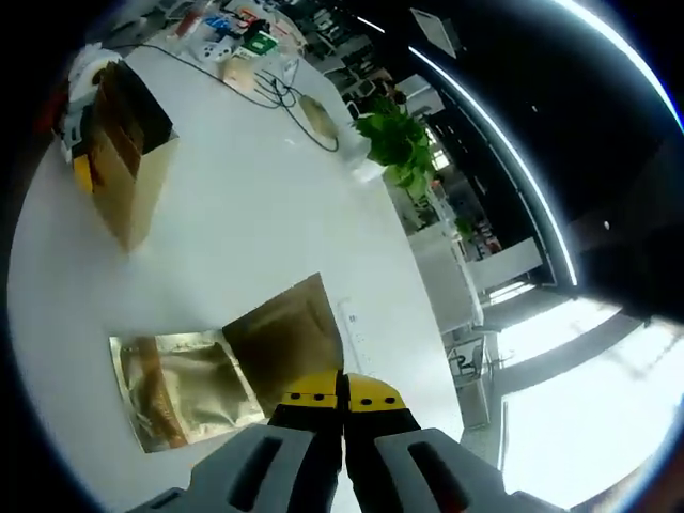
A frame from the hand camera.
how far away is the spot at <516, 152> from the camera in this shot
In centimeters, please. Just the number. 280.8
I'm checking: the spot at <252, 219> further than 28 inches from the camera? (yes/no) no
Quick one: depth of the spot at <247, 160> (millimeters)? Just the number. 376
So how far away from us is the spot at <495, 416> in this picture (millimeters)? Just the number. 1202
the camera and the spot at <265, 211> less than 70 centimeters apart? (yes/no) yes
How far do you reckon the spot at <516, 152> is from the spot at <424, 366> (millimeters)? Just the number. 4053
